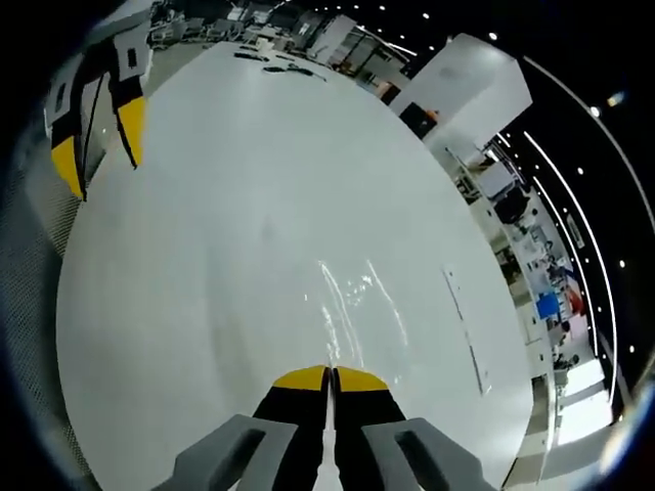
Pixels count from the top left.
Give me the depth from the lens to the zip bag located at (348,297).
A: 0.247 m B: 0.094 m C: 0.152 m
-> A
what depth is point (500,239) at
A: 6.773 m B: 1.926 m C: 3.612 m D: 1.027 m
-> B
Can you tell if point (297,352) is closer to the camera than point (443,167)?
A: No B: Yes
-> B
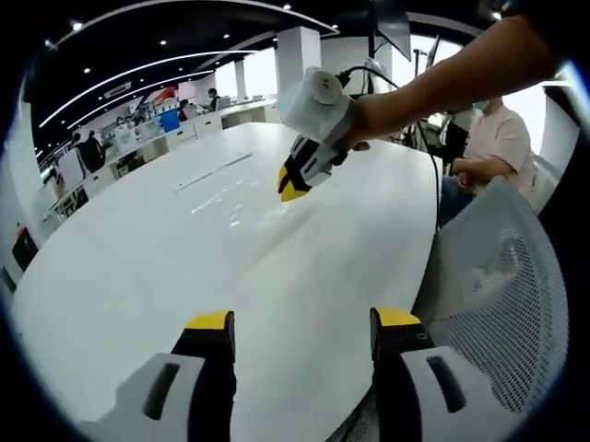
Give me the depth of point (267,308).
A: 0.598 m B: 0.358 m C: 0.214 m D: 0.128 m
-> C
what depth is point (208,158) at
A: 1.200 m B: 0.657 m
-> B
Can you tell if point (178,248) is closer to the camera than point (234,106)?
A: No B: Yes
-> B
